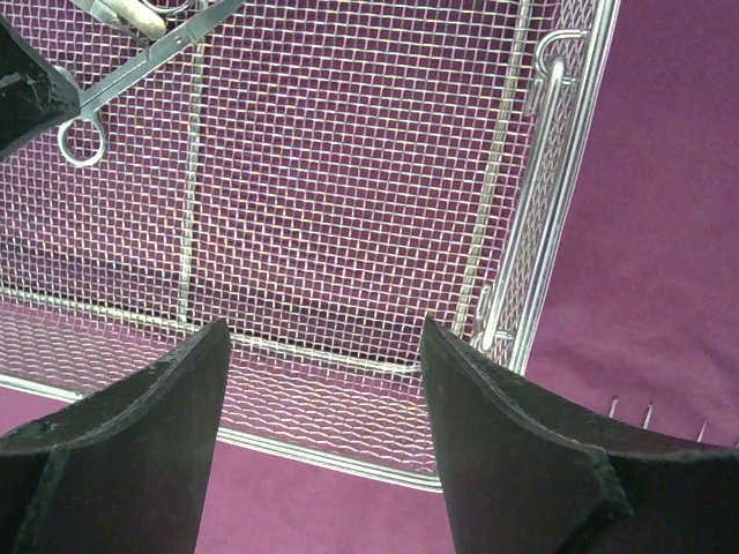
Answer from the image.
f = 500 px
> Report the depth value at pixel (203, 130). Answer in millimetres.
I'd say 253 millimetres.
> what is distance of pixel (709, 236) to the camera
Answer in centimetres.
Roughly 24.0 centimetres.
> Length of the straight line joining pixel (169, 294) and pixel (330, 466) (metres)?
roughly 0.135 metres
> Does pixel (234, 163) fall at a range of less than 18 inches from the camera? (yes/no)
yes
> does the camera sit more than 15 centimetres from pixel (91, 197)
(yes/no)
yes
